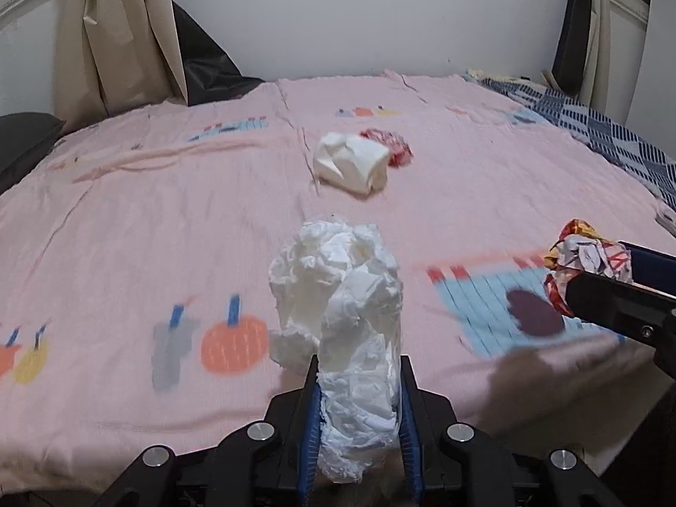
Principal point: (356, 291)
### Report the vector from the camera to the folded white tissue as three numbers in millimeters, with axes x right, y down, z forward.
(-4, -109, 327)

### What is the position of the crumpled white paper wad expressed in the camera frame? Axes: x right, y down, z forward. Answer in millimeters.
(-4, 11, 101)

